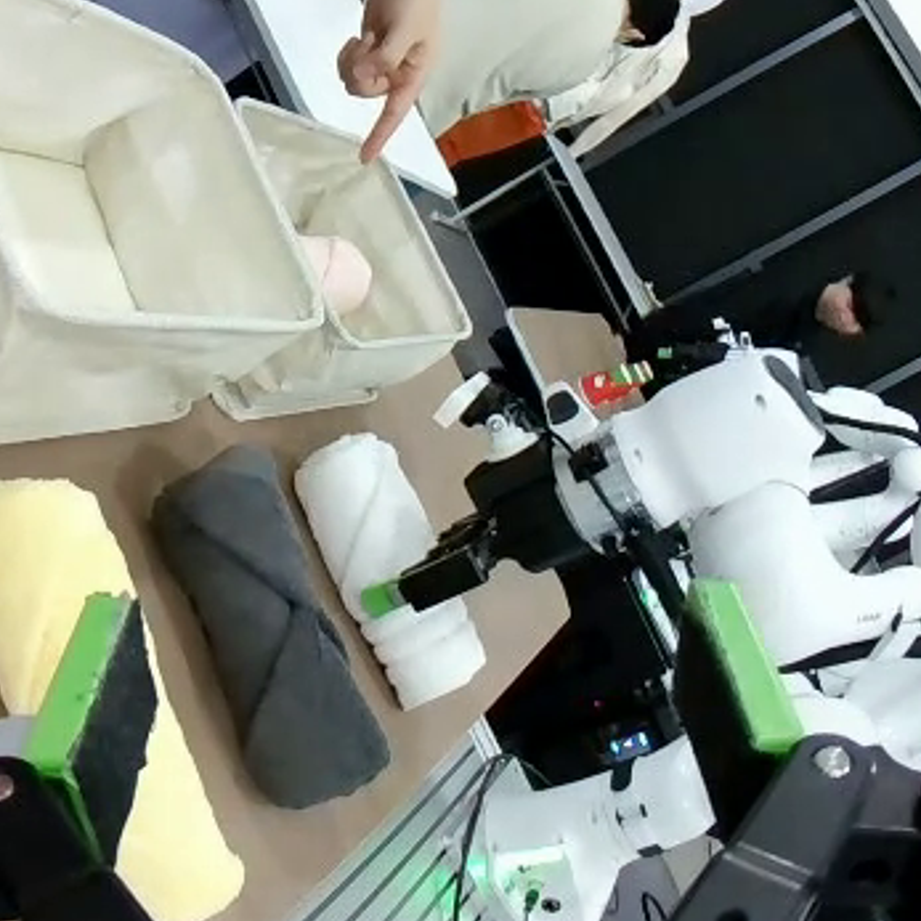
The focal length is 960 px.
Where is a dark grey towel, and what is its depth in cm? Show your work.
Pixel: (224, 521)
Edge pixels: (203, 468), (334, 796)
Span in the image = √((334 - 203)² + (796 - 468)²) = 353 px
Physical span ≈ 20.2 cm
Distance from the camera = focal length × physical span / span in the image = 960 × 20.2 / 353 = 54.9 cm
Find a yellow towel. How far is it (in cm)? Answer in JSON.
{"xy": [35, 548], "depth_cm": 40.2}
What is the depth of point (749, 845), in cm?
8.0
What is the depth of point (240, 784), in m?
0.516
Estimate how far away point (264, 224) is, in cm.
63.3
